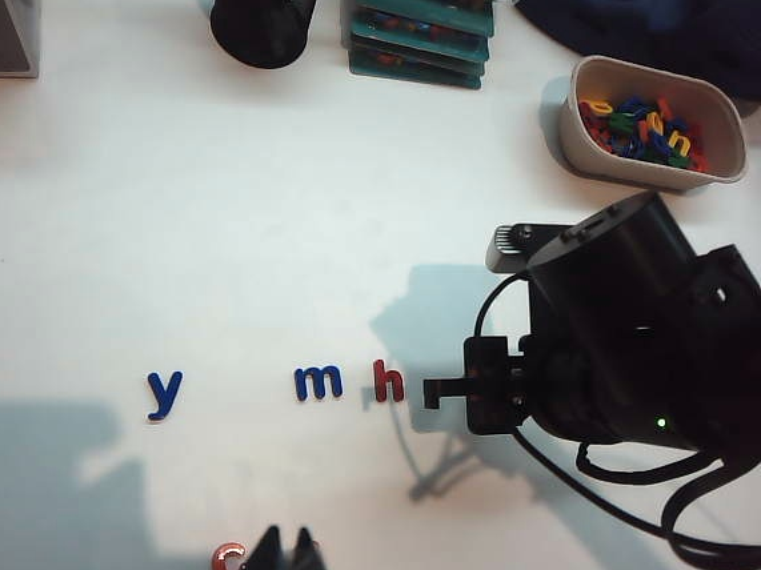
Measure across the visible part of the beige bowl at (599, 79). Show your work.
Actual span: about 11.5 cm
Edge pixels: (642, 183), (669, 72)
Span in the image = sqrt((669 - 642)^2 + (183 - 72)^2) = 114 px
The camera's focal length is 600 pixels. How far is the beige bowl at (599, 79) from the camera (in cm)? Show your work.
Distance from the camera = focal length * actual span / span in the image = 600 * 11.5 / 114 = 60.5 cm
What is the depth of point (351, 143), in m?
0.523
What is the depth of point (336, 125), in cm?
52.4
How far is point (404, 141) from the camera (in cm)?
53.7
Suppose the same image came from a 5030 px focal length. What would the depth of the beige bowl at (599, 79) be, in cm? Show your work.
Distance from the camera = focal length * actual span / span in the image = 5030 * 11.5 / 114 = 507.4 cm
